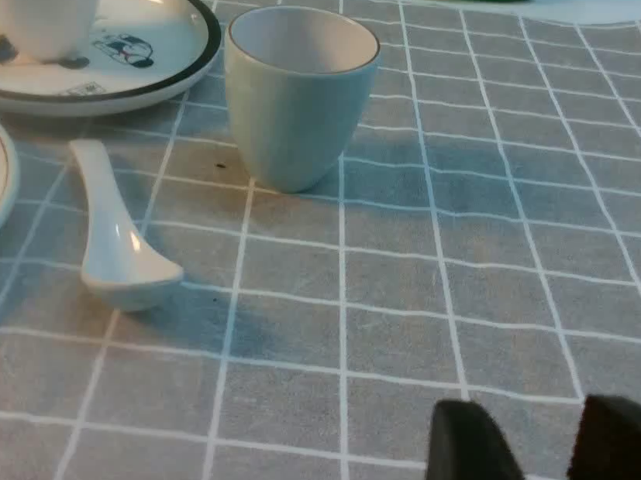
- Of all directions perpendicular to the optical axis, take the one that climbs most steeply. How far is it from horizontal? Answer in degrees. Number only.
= 50
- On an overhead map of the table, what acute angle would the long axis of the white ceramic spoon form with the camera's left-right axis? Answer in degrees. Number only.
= 61
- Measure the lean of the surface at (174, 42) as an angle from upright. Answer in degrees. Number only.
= 73
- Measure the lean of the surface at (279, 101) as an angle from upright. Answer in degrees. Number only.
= 11
